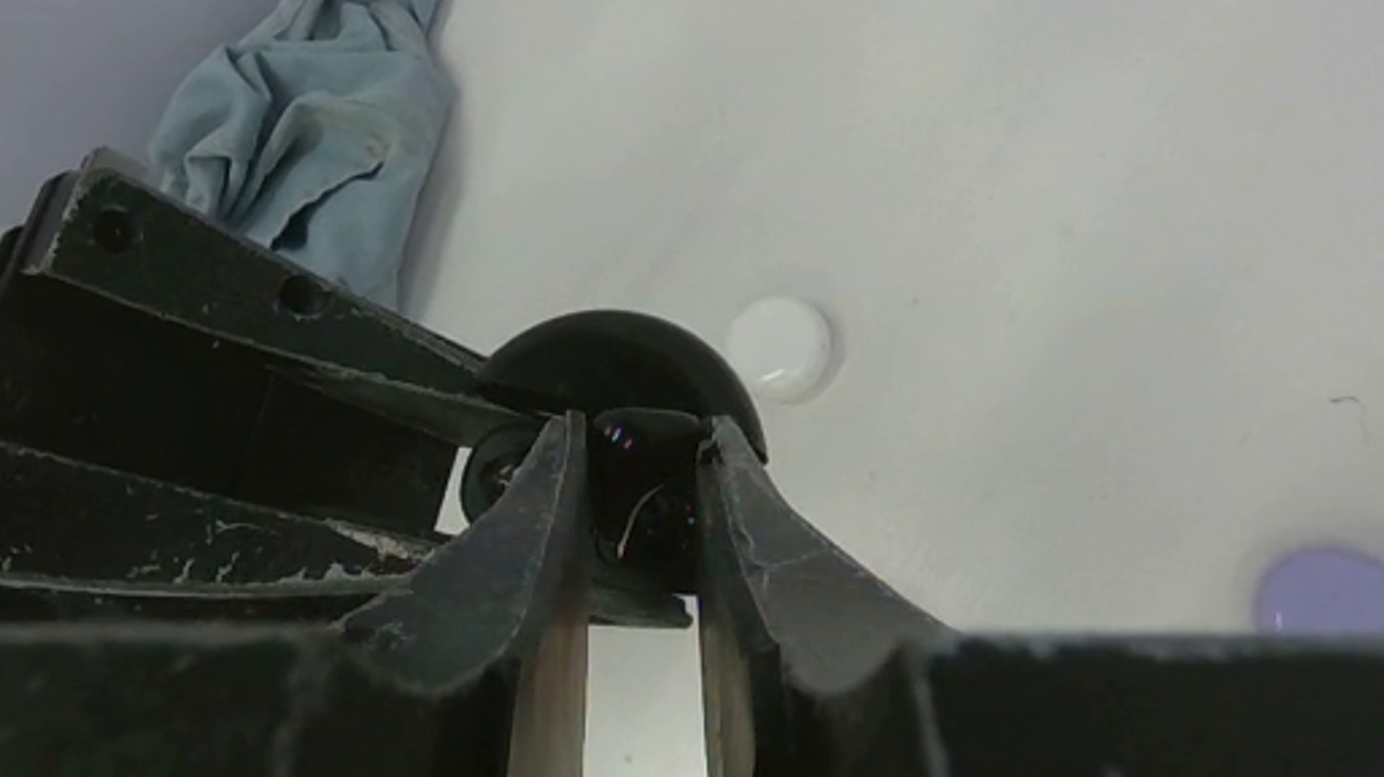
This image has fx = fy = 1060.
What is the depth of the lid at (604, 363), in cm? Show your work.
True size ≈ 3.8 cm
Edge pixels: (509, 342), (749, 396)
Apparent size = √((749 - 509)² + (396 - 342)²) = 246 px
Distance from the camera = focal length · true size / apparent size = 1060 · 3.8 / 246 = 16.4 cm
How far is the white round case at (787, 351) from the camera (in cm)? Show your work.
True size ≈ 5.1 cm
Edge pixels: (753, 301), (816, 392)
Apparent size = √((816 - 753)² + (392 - 301)²) = 111 px
Distance from the camera = focal length · true size / apparent size = 1060 · 5.1 / 111 = 48.7 cm
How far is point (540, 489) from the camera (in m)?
0.11
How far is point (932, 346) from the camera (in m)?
0.46
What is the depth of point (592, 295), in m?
0.55
